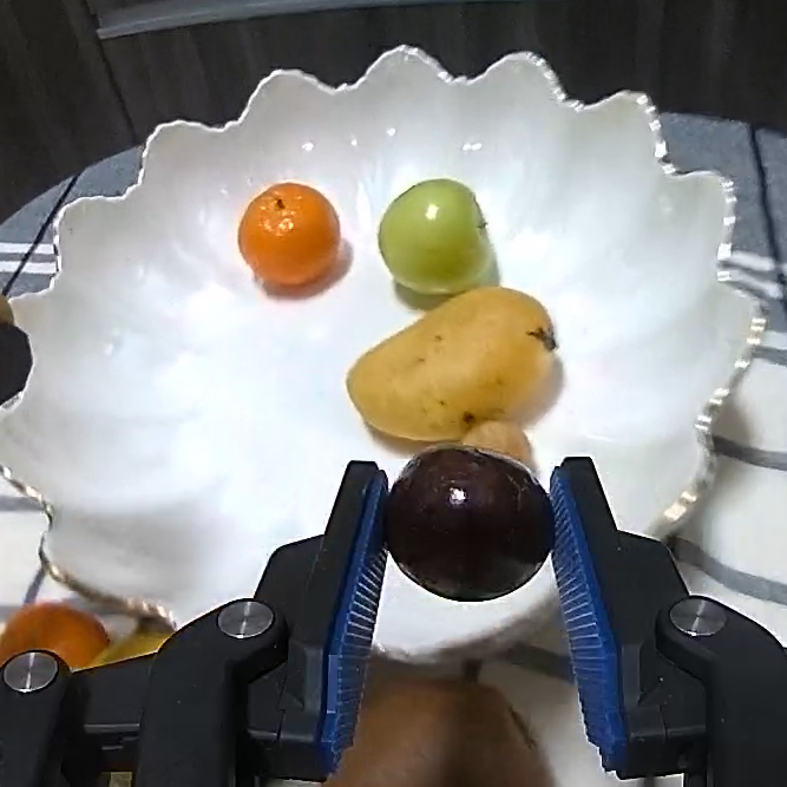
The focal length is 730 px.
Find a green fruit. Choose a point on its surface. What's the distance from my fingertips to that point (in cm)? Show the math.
Where the fingertips would meet: at (472, 489), depth ≈ 12.9 cm
Green fruit: at (432, 236), depth ≈ 28.8 cm
Forward = object depth − fingertip depth = 28.8 − 12.9 = 15.9 cm
Right of the fingertips ≈ -1.5 cm
Down from the fingertips ≈ -5.7 cm
Total distance = √(forward² + right² + down²) = √(15.9² + (-1.5)² + (-5.7)²) = 17.0 cm
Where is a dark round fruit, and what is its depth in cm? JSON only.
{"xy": [465, 518], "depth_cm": 10.7}
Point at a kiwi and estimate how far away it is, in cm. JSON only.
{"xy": [439, 785], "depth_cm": 14.8}
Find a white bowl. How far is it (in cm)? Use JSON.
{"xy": [183, 427], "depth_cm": 28.3}
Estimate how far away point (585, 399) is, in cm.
27.0
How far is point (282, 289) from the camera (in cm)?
33.1
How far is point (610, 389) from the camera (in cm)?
26.6
